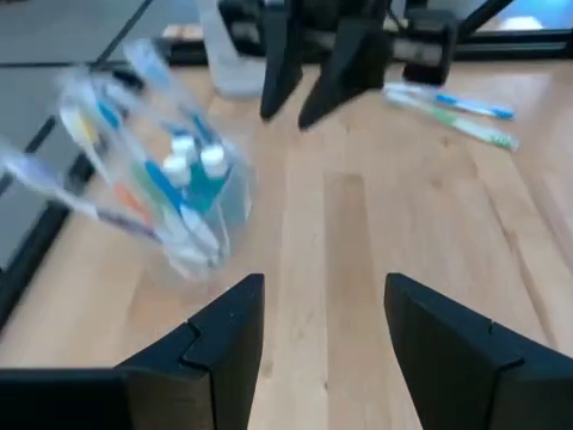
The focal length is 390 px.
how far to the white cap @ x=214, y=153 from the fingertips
About 28.1 centimetres.
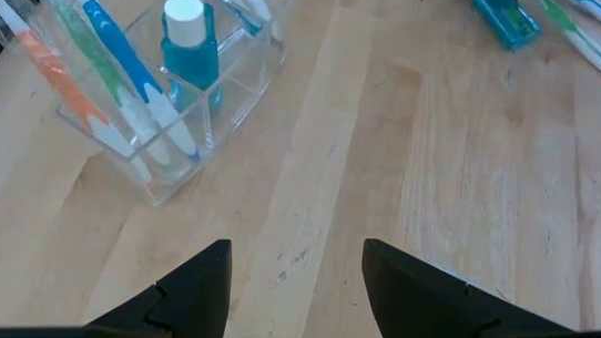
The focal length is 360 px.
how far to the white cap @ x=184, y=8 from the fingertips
About 16.6 centimetres.
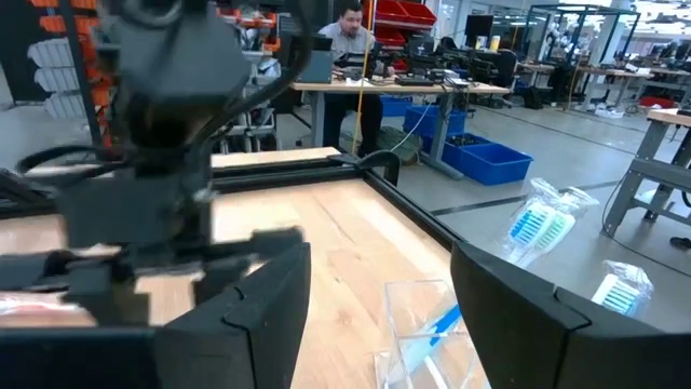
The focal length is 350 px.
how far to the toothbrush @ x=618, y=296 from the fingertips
About 15.3 centimetres.
